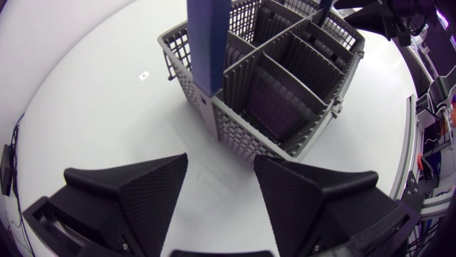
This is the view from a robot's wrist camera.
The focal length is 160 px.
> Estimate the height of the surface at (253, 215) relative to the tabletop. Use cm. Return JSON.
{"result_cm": 0.0}
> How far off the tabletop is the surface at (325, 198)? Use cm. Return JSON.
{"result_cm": 15.7}
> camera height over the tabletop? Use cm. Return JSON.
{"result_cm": 20.5}
